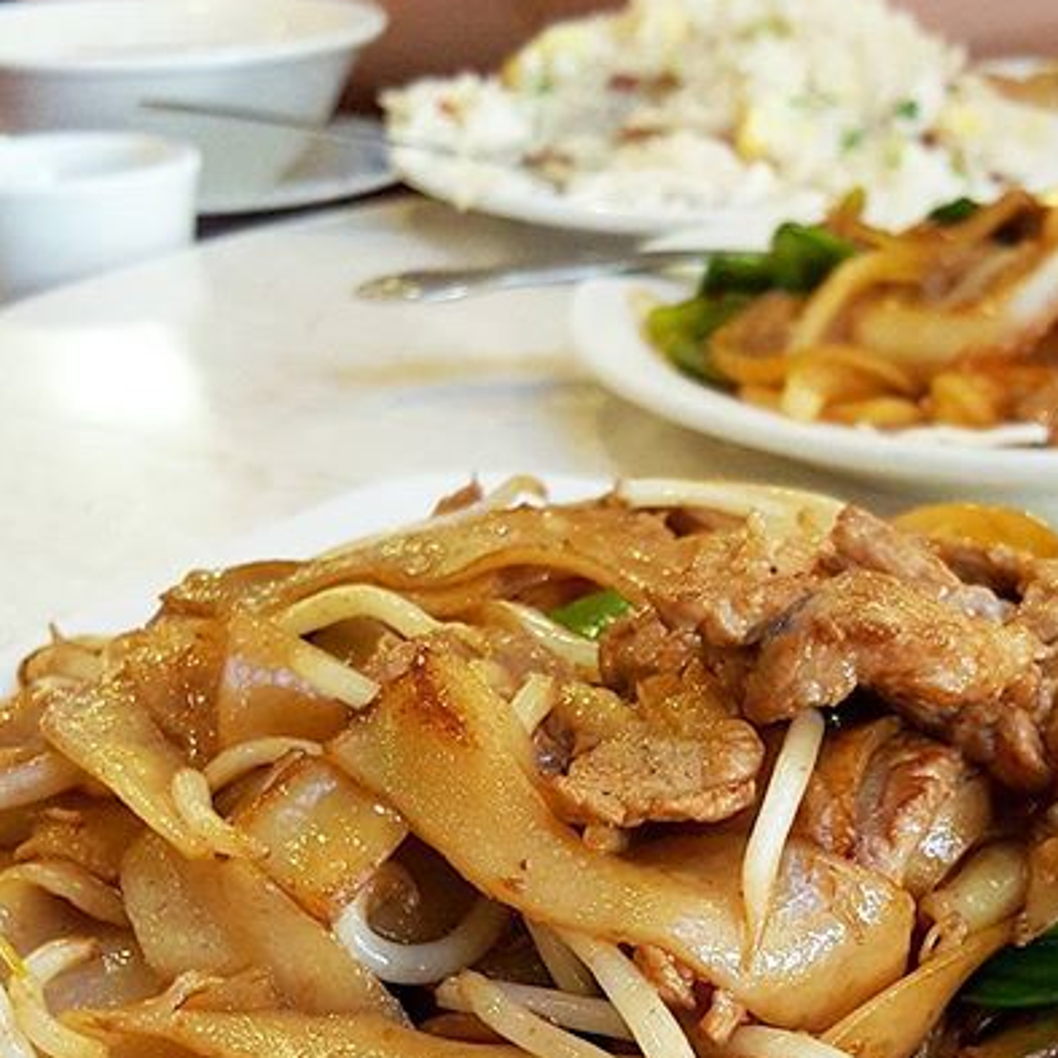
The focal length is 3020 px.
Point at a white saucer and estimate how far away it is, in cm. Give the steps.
Pixel: (315, 173)
Edge pixels: (200, 213), (382, 149)
Span in the image = sqrt((382 - 200)**2 + (213 - 149)**2) = 193 px
Physical span ~ 7.6 cm
Distance from the camera = focal length * physical span / span in the image = 3020 * 7.6 / 193 = 118.9 cm
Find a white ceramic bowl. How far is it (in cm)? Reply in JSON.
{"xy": [165, 65], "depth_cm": 111.6}
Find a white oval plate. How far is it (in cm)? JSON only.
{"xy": [584, 216], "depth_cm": 103.9}
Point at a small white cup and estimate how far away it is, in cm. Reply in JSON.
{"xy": [63, 208], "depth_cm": 104.3}
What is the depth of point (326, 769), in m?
0.605
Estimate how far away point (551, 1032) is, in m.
0.593
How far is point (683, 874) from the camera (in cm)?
59.4
